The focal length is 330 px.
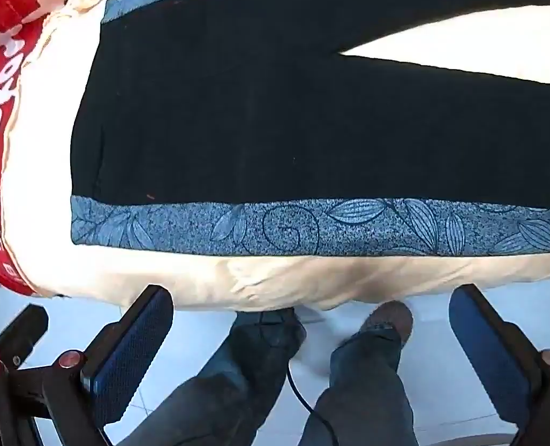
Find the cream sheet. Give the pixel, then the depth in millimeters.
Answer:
[372, 279], 298 millimeters

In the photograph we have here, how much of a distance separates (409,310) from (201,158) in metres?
0.585

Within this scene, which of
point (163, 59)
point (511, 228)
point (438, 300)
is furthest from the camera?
point (438, 300)

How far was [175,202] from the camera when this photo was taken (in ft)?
1.008

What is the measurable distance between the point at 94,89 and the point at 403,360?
805 millimetres

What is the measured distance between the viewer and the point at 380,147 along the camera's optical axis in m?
0.249

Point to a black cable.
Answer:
[313,413]

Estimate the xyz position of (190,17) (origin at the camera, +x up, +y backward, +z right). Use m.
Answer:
(0.236, -0.324, -0.106)

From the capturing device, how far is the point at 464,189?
0.231m

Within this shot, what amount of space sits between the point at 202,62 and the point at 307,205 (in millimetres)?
187

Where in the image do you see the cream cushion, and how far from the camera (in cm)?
[506,38], 21.6 cm

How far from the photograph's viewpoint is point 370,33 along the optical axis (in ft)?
0.834

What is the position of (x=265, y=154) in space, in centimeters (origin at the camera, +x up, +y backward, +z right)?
(5.8, -27.8, -0.9)

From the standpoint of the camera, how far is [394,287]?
302 millimetres

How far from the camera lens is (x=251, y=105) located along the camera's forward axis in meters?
0.284

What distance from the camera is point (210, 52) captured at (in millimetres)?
308

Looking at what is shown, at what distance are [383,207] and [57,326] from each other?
1.322 metres

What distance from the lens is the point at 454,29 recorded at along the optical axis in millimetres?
232

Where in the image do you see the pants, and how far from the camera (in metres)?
(318,108), 0.264 metres

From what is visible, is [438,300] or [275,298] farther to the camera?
[438,300]
